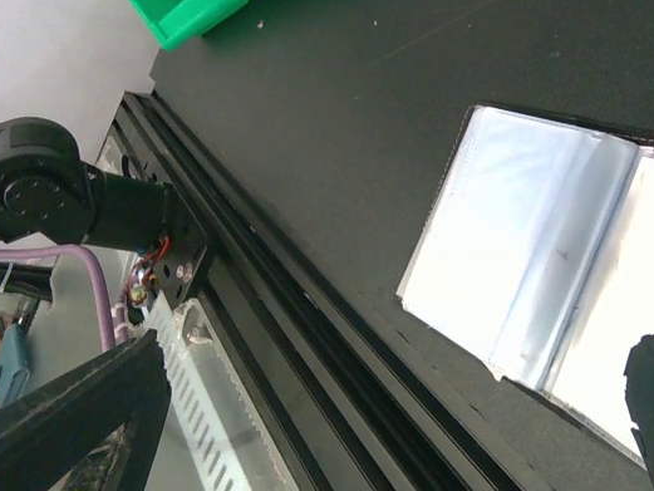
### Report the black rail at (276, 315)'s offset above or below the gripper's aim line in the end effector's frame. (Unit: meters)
down by 0.128

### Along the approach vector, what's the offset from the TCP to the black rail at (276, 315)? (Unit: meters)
0.164

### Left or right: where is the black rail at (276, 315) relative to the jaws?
left

